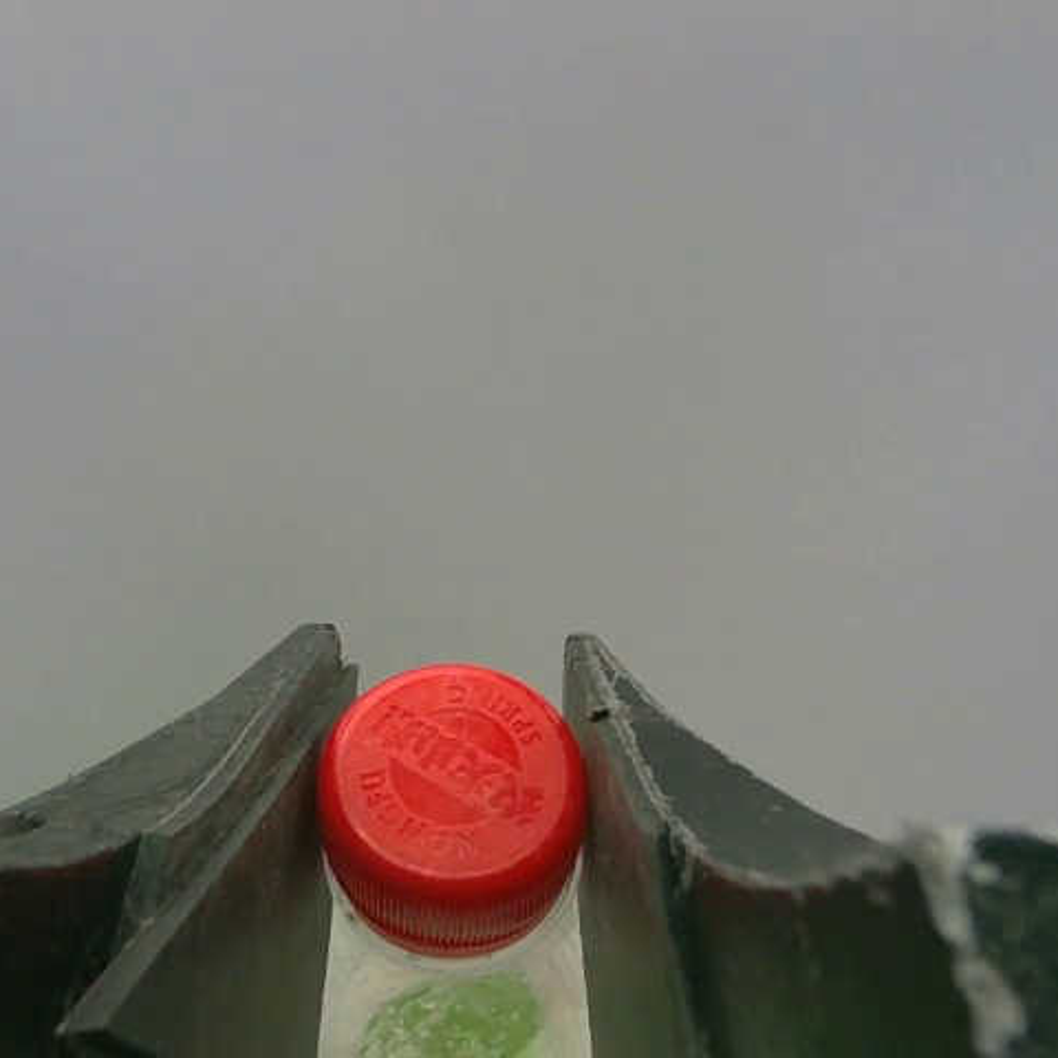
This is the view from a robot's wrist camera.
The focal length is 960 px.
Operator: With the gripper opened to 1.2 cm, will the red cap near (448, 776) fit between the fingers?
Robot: No
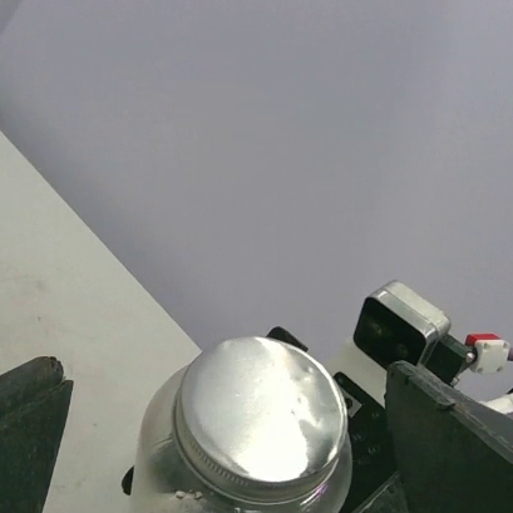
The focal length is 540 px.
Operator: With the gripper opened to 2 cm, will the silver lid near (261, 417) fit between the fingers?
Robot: No
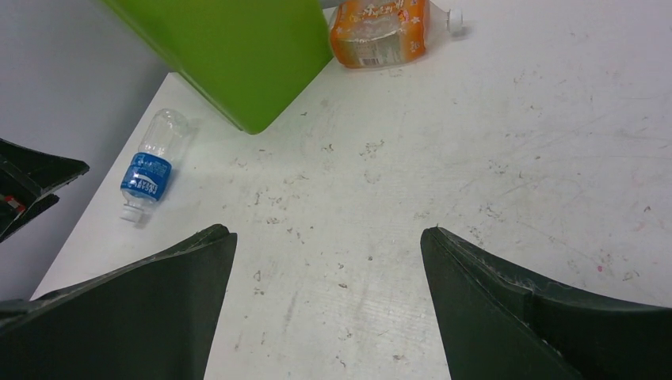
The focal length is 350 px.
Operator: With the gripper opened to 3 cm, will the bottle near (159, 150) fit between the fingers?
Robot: No
